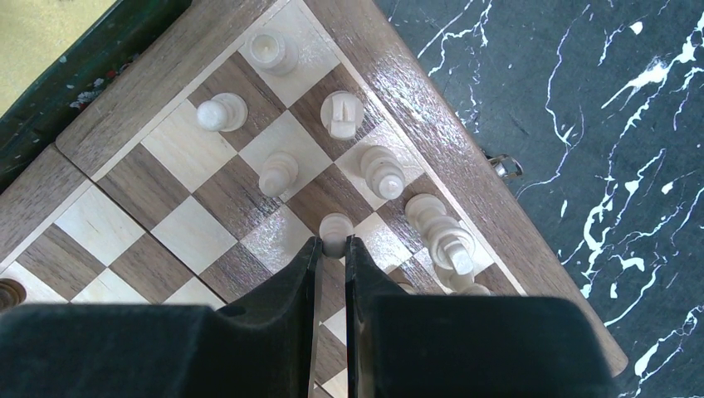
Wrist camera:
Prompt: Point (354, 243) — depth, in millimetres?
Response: 136 mm or so.

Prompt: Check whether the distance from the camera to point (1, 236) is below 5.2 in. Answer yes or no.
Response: no

